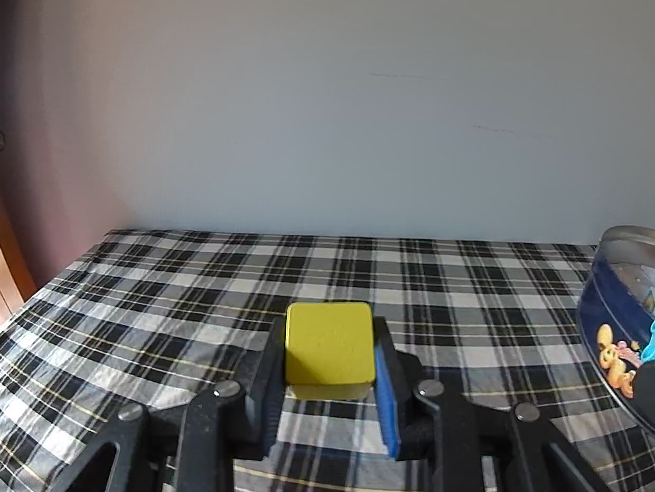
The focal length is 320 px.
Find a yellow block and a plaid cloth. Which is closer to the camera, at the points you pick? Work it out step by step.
Yellow block: at (327, 337), depth: about 10.1 cm
Plaid cloth: at (157, 315), depth: about 26.0 cm
Compare the depths: 10.1 < 26.0
Closer: yellow block
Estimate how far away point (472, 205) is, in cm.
35.4
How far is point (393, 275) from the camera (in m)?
0.31
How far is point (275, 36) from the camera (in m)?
0.30
